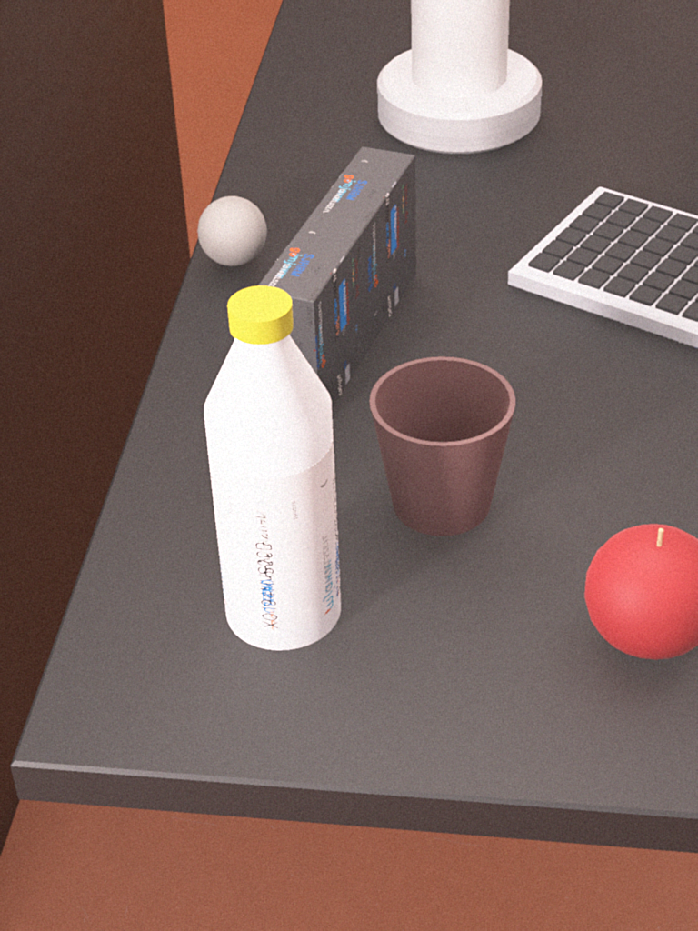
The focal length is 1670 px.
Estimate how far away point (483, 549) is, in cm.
94.0
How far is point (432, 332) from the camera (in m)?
1.104
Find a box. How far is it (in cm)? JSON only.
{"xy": [351, 264], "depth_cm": 101.9}
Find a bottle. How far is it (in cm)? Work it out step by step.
Location: (273, 480)
Edge pixels: (211, 471), (333, 464)
Apparent size = √((333 - 211)² + (471 - 464)²) = 122 px
True size ≈ 6.1 cm
Distance = focal length · true size / apparent size = 1670 · 6.1 / 122 = 83.5 cm
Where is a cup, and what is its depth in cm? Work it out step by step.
Location: (442, 413)
Edge pixels: (411, 528), (453, 357)
Apparent size = √((453 - 411)² + (528 - 357)²) = 176 px
True size ≈ 10.0 cm
Distance = focal length · true size / apparent size = 1670 · 10.0 / 176 = 94.9 cm
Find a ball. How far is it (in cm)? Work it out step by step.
Location: (232, 231)
Edge pixels: (207, 206), (255, 255)
Apparent size = √((255 - 207)² + (255 - 206)²) = 69 px
True size ≈ 4.6 cm
Distance = focal length · true size / apparent size = 1670 · 4.6 / 69 = 111.3 cm
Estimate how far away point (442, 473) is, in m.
0.909
